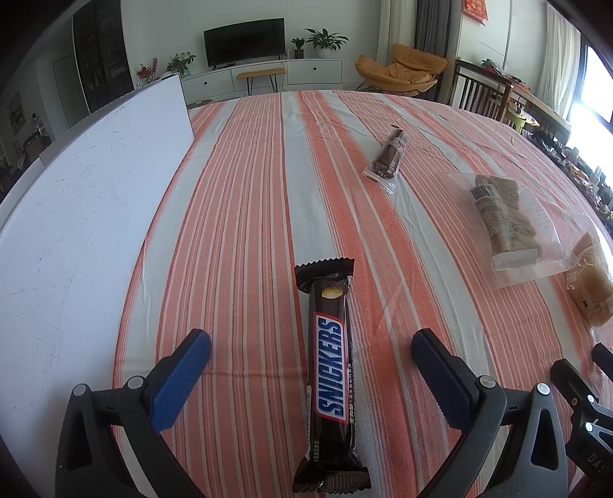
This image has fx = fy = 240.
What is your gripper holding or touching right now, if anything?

My gripper isn't holding anything.

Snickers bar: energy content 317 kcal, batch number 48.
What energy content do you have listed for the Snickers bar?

The Snickers bar's energy content is listed as 317 kcal.

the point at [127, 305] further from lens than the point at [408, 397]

yes

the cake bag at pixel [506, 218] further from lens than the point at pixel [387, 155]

no

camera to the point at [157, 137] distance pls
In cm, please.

17.4

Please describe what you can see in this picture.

A Snickers bar and several other packaged items lie on a table with a red-and-white striped cloth, with a white panel on the left and a room with a TV, plants and a tan chair behind.

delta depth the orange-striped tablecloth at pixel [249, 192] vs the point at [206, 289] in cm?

5.8

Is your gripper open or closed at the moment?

My gripper is open.

